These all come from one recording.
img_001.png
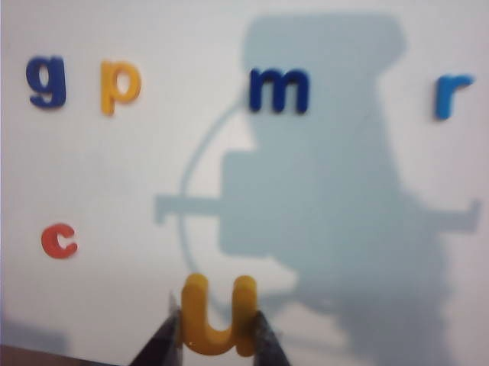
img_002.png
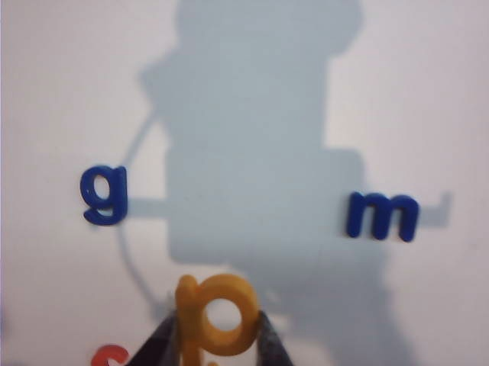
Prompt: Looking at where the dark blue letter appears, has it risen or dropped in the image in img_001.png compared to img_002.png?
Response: risen

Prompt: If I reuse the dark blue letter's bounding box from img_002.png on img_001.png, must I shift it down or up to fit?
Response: up

